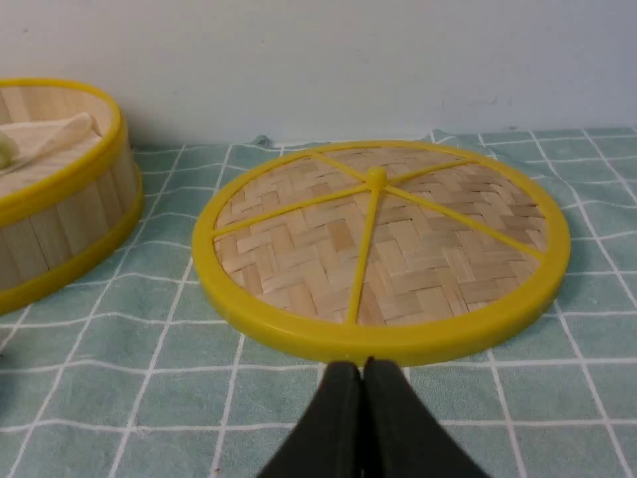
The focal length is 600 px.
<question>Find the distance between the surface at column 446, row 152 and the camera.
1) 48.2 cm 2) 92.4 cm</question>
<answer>1</answer>
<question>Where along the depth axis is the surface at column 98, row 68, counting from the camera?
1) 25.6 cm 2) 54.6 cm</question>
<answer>2</answer>
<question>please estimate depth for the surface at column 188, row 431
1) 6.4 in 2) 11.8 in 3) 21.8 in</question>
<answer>2</answer>
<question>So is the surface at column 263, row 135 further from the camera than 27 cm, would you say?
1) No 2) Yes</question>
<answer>2</answer>
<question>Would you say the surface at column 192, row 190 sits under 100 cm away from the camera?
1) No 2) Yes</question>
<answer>2</answer>
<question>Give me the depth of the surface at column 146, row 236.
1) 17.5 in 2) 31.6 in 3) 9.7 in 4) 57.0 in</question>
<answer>1</answer>
